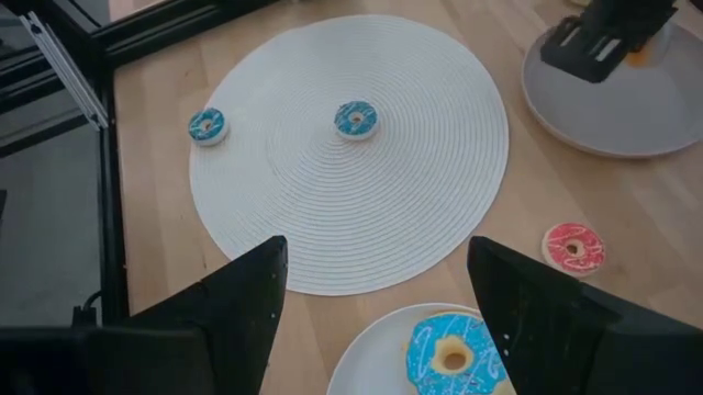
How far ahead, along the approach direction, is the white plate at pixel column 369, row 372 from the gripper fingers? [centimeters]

14.1 centimetres

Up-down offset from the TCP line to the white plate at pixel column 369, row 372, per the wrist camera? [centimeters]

down: 19.8 centimetres

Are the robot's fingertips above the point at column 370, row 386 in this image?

yes

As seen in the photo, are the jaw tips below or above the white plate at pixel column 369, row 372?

above

